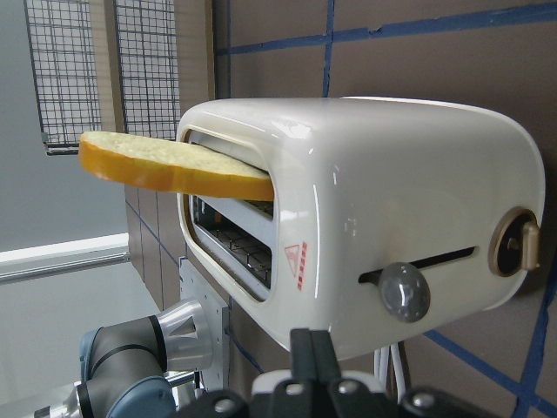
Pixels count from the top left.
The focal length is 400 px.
Operator: Quick one: depth of the spot at (297, 392)?
A. 7 cm
B. 11 cm
Robot: B.
Operator: how far apart the spot at (241, 341) and the spot at (297, 392)
A. 29 cm
B. 62 cm
Robot: B.
Operator: The spot at (426, 243) is how far from the camera?
A. 32 cm
B. 11 cm
C. 6 cm
D. 18 cm
Robot: D.
Operator: The spot at (414, 347) — depth?
A. 20 cm
B. 35 cm
C. 111 cm
D. 62 cm
Robot: B.
Operator: Who's farther from the camera here, the spot at (271, 151) or the spot at (156, 275)?
A. the spot at (156, 275)
B. the spot at (271, 151)
Robot: A.
Operator: Of the two, the spot at (241, 341) and the spot at (307, 23), which one is farther back?
A. the spot at (241, 341)
B. the spot at (307, 23)
Robot: A.
